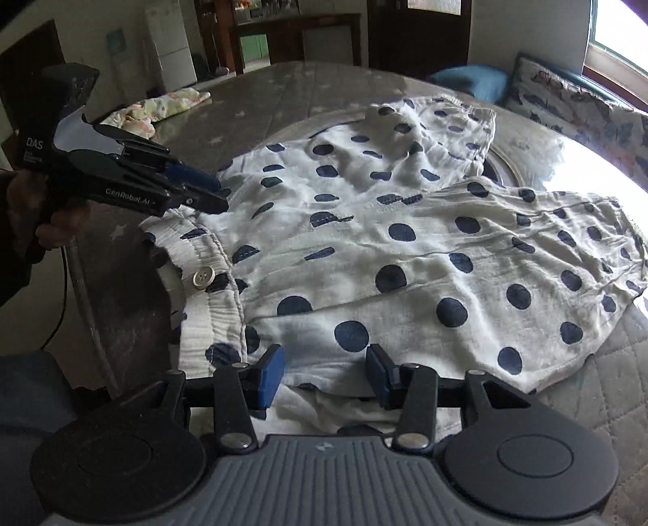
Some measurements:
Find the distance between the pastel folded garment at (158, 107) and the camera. approx. 44.7 cm
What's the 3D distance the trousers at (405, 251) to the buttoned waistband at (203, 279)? approx. 13.8 cm
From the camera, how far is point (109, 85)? approx. 235.9 cm
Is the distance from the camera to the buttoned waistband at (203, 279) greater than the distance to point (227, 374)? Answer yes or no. yes
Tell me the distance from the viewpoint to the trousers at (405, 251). approx. 19.8 cm
